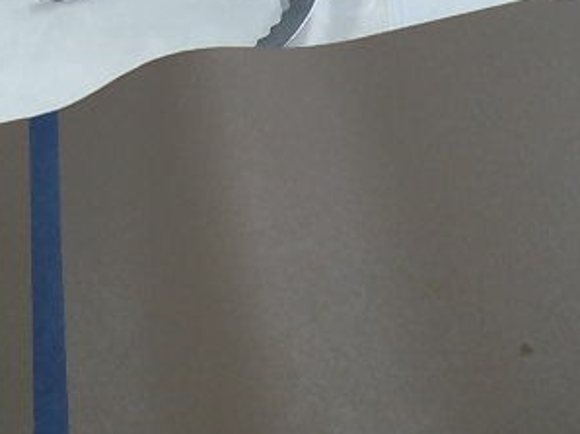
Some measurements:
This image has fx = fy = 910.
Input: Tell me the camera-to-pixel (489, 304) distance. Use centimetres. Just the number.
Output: 23.7
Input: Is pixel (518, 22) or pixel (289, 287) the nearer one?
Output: pixel (289, 287)
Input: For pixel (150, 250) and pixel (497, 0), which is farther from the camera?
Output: pixel (497, 0)
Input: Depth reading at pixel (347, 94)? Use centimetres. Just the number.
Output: 28.6
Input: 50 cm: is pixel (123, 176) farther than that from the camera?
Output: no
